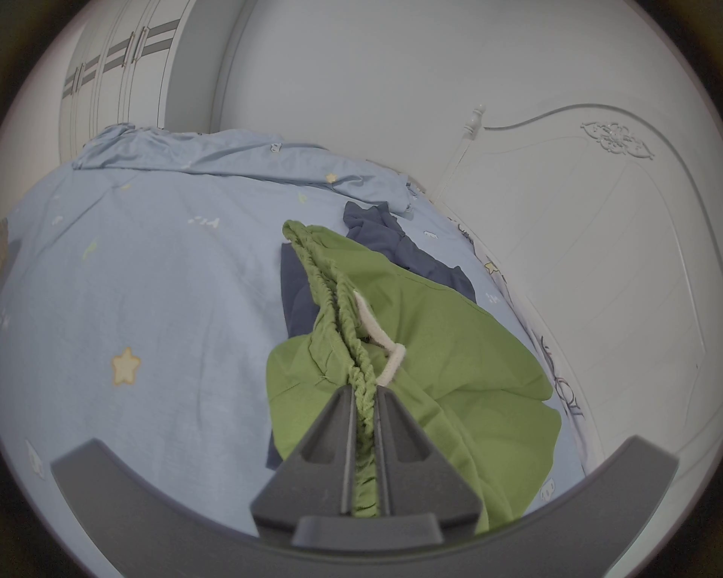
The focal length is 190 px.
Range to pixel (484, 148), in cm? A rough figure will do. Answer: That's 61 cm.
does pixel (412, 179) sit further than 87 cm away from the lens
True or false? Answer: true
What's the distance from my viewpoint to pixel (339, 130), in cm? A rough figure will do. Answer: Somewhere near 109 cm.
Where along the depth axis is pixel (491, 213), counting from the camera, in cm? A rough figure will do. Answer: Looks like 58 cm.
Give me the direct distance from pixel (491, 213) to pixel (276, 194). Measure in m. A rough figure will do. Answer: Straight line: 0.67 m.
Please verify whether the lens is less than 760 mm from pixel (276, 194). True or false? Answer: true
